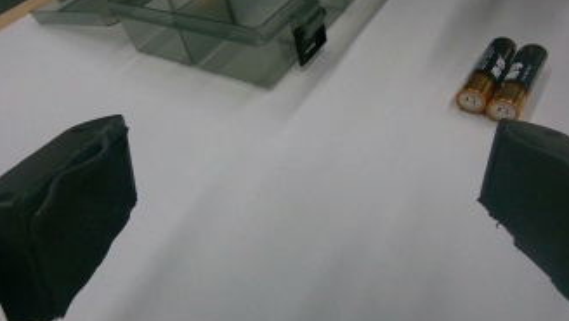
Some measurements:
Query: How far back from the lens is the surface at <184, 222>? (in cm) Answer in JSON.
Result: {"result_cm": 17.2}
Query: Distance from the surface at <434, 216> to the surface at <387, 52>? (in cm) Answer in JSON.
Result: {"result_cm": 11.6}
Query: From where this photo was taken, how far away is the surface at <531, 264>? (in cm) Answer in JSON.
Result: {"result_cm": 13.6}
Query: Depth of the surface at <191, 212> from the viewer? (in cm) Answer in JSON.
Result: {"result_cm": 17.5}
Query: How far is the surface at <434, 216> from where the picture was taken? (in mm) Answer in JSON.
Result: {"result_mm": 155}
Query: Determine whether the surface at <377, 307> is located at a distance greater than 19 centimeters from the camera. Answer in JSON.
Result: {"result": false}
